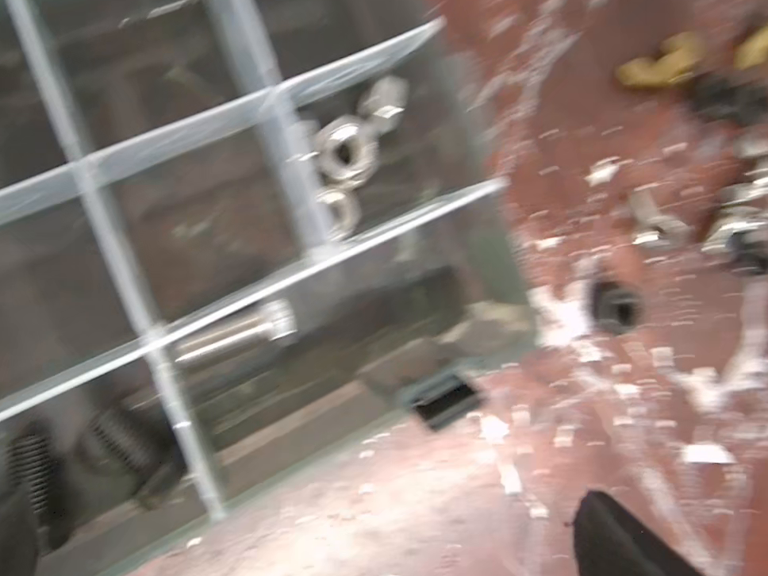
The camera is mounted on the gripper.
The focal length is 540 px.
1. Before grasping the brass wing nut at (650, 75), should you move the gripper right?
yes
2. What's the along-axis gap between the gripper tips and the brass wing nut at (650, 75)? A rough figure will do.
around 23 cm
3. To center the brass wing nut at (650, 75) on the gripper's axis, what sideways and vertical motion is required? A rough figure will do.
right by 19 cm, up by 2 cm
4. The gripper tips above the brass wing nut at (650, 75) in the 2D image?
no
